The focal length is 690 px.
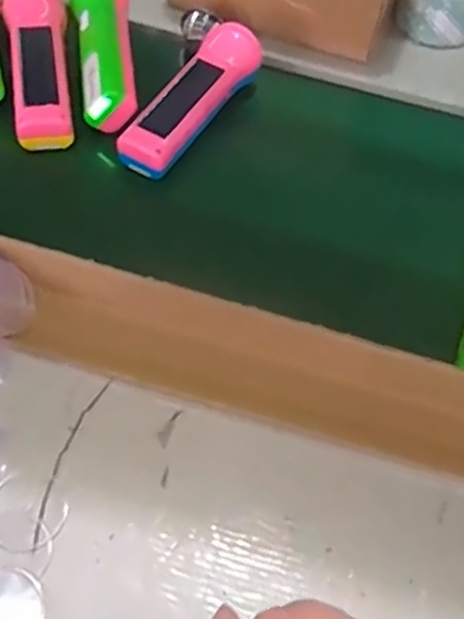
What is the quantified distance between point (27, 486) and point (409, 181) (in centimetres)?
38.9

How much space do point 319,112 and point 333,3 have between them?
9.4 cm

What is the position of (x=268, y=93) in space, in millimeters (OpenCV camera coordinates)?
(33, -192, 619)

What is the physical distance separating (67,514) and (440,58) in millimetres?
527

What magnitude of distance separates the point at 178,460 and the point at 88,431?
0.058 m

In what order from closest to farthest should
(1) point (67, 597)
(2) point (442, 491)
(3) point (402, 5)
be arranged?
1. (1) point (67, 597)
2. (2) point (442, 491)
3. (3) point (402, 5)

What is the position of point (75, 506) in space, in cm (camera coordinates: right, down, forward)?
(-9.0, 11.4, 40.2)

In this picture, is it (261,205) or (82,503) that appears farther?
(261,205)

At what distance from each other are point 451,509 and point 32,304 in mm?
295

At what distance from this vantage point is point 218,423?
0.434 m

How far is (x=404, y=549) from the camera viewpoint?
0.399 metres

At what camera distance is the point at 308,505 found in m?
0.411

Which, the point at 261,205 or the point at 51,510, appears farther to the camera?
the point at 261,205

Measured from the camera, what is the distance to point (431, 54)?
0.657 metres

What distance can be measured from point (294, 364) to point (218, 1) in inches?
15.72

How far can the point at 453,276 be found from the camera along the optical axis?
54.6 centimetres

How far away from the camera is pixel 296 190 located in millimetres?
599

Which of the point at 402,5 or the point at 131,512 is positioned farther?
the point at 402,5

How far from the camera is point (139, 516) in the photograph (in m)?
0.402

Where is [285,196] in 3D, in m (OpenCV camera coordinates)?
(0.046, -0.098, 0.600)

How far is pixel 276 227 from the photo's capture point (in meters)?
0.597

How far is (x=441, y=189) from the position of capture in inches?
22.91

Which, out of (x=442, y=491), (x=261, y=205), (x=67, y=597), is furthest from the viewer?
(x=261, y=205)
